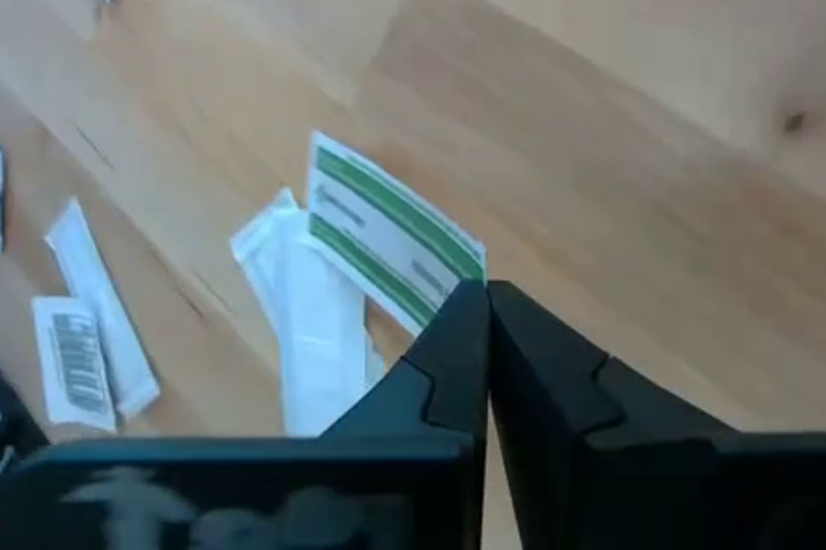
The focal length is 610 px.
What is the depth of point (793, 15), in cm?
11.3
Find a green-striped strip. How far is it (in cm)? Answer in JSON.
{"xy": [432, 234], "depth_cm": 16.0}
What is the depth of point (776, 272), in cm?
11.9
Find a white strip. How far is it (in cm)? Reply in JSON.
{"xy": [71, 242], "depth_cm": 25.4}
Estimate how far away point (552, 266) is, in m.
0.144
